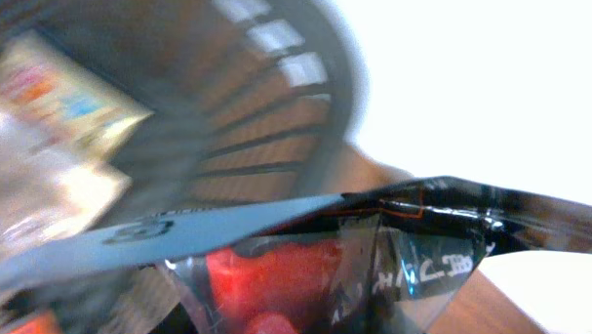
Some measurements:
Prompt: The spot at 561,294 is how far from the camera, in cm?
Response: Around 72.8 centimeters.

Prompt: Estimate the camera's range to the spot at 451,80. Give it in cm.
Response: Around 41.7 centimeters.

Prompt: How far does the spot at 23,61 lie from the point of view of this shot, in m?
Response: Around 0.299 meters.

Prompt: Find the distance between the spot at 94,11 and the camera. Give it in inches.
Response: Around 12.6 inches.

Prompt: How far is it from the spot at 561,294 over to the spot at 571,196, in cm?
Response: Around 40.3 centimeters.

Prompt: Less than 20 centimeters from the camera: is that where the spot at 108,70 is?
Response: No.

